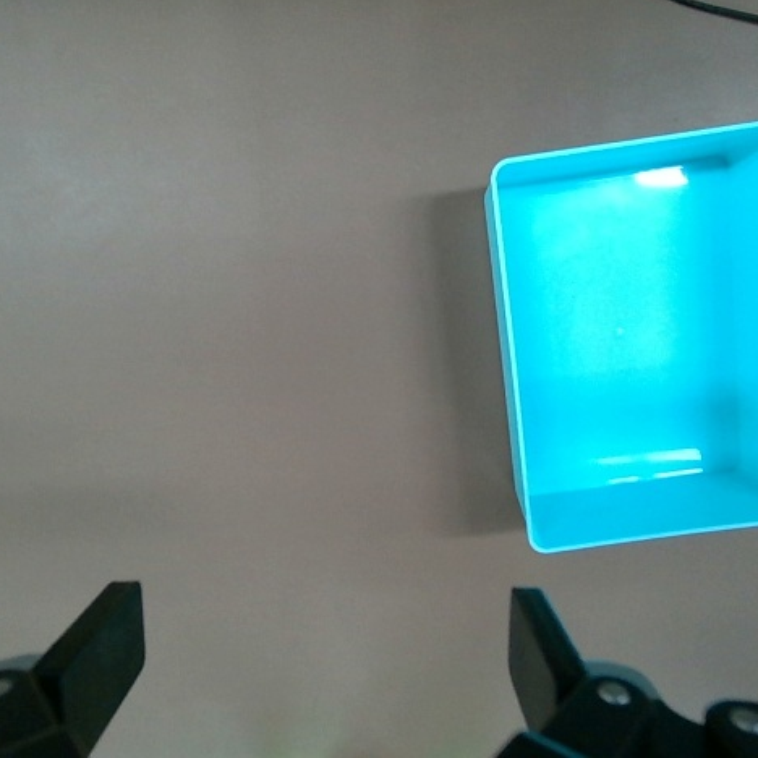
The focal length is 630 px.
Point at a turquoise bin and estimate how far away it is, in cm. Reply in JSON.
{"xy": [655, 256], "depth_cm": 57.8}
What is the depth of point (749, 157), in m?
0.535
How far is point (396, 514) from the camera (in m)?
0.628
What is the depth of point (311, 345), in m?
0.600
